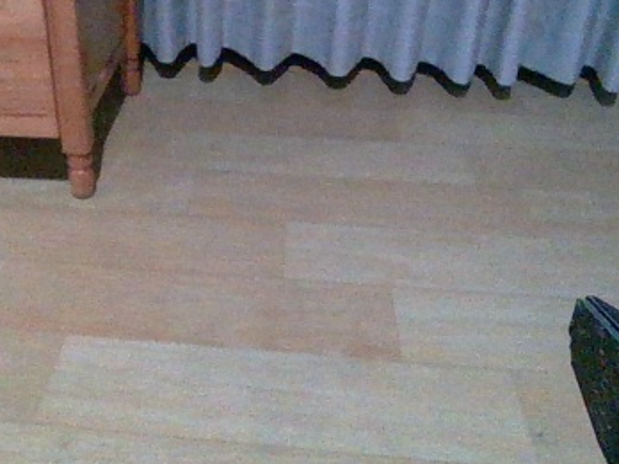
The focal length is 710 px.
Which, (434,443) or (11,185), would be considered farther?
(11,185)

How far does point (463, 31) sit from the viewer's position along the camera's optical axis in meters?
1.207

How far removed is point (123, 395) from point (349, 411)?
24.0cm

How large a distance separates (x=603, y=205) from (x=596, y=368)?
1113 mm

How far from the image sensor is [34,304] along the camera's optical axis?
85.1 centimetres

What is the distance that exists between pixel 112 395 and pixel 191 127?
23.59 inches

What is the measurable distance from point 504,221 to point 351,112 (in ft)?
1.223

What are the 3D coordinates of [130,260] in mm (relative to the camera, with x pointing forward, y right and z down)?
(936, -240, 38)

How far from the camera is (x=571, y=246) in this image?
3.437 feet

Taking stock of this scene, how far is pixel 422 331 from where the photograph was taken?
0.884 metres

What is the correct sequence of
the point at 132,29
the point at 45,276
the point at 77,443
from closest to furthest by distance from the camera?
the point at 77,443
the point at 45,276
the point at 132,29

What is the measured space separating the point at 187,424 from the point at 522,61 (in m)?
0.922

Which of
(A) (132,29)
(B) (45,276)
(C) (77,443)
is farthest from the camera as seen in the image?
(A) (132,29)

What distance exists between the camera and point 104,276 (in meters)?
0.906

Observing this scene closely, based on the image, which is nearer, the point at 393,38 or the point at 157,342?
the point at 157,342

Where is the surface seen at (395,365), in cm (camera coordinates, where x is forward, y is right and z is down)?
(83.7, 9.4, 14.9)

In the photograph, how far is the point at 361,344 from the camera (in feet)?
2.814

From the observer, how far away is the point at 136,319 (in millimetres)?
851

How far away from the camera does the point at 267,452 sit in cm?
72.3

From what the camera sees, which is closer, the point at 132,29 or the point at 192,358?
the point at 192,358

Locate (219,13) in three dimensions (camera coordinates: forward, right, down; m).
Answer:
(1.199, -0.156, -0.381)

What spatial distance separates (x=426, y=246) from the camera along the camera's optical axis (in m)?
1.019

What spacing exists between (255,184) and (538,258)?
0.418 m
